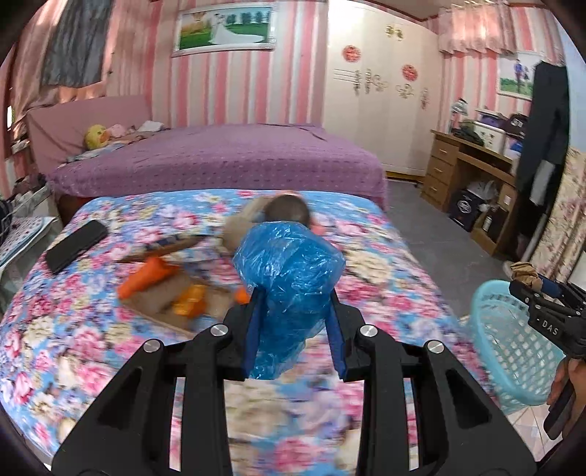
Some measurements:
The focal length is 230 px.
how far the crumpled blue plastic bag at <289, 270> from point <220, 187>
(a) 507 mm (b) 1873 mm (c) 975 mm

c

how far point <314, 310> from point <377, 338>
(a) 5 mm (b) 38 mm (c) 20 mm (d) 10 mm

b

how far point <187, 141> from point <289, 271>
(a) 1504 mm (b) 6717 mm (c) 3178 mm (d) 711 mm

a

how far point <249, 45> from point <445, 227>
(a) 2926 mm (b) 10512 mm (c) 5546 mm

a

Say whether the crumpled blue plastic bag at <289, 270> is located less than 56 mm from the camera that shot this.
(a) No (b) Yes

a

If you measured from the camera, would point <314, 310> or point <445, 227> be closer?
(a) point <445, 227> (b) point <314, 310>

b

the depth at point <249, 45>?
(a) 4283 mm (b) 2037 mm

b

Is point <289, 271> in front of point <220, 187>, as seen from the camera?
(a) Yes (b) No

a

